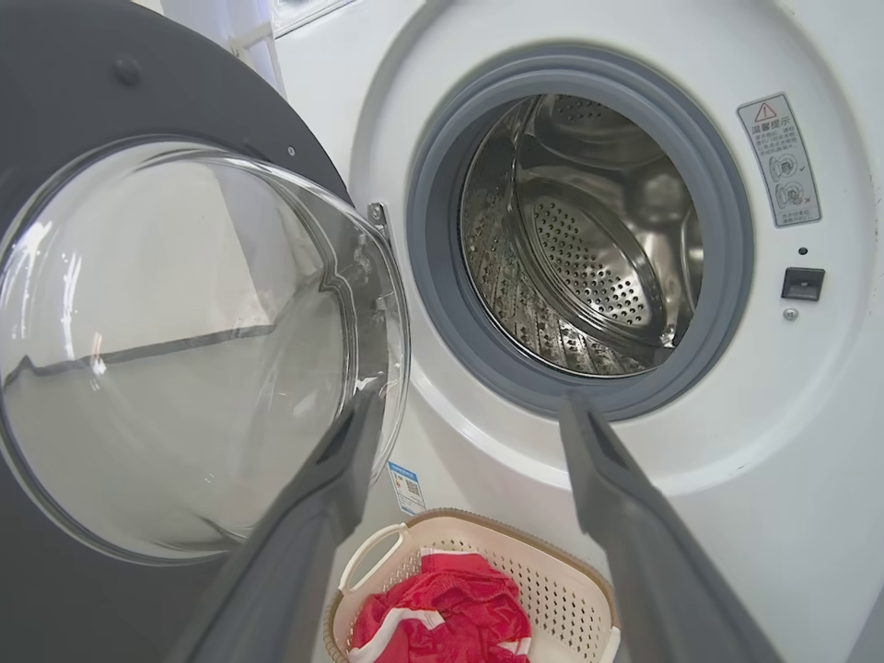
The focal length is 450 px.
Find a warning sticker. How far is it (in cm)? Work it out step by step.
Position in the image: (769, 121)
Opposite edges: (761, 99), (802, 222)
Size in pixels = sqrt((802 - 761)^2 + (222 - 99)^2) = 130 px
Physical size: about 8.0 cm
Distance from the camera = focal length * physical size / size in pixels = 450 * 8.0 / 130 = 27.7 cm
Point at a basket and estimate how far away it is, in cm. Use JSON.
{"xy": [568, 599], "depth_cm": 50.3}
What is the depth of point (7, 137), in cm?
18.8
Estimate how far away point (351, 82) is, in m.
0.430
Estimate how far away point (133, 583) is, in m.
0.241
